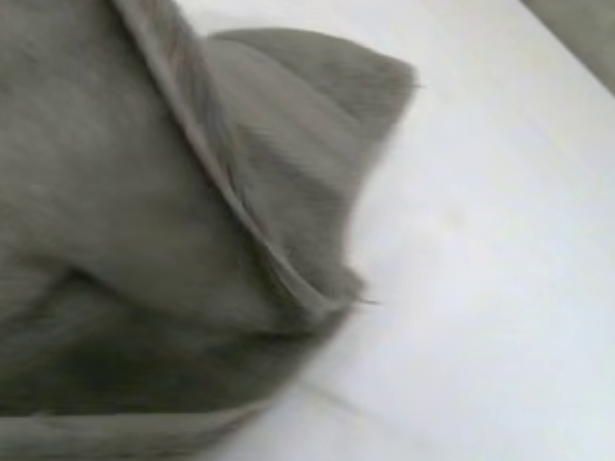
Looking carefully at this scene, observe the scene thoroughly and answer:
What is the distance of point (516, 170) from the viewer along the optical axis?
1.655ft

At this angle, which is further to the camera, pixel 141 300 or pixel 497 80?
pixel 497 80

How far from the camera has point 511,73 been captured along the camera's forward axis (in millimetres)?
599

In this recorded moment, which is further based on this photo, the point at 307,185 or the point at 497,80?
the point at 497,80

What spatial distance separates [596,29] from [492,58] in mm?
160

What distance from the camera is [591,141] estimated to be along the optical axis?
0.601m

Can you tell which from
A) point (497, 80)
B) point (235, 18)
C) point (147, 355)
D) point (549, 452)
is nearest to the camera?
point (147, 355)

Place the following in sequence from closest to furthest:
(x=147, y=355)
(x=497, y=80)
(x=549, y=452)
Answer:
(x=147, y=355), (x=549, y=452), (x=497, y=80)

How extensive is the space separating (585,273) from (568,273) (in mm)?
18

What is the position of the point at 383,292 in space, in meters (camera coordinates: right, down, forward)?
(0.035, 0.028, 0.366)

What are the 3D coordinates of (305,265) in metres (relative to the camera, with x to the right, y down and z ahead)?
(-0.001, 0.015, 0.344)

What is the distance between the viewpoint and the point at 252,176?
350mm

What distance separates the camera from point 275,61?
1.356 ft

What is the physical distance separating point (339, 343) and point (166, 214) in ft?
0.305

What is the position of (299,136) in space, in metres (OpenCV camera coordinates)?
(-0.004, -0.049, 0.385)

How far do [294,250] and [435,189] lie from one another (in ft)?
0.415

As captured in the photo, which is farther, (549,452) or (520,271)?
(520,271)

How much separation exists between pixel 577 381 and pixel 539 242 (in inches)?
3.65

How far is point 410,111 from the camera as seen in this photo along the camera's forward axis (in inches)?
18.73

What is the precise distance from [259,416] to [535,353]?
0.572ft

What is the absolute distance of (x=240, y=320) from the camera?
12.16 inches

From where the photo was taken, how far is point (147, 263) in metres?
0.294

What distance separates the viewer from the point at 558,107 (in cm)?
60.9
